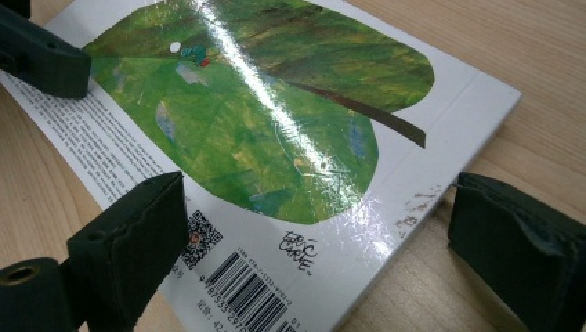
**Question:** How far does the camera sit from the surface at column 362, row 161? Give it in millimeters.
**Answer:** 90 millimeters.

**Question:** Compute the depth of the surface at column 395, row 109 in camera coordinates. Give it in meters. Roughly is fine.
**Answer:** 0.10 meters.

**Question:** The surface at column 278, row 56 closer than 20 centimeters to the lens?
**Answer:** Yes.

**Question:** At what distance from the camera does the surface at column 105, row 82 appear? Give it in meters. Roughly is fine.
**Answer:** 0.13 meters.

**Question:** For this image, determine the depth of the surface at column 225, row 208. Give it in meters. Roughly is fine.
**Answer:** 0.09 meters.

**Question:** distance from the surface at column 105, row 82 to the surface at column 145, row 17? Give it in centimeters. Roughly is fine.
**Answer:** 4 centimeters.

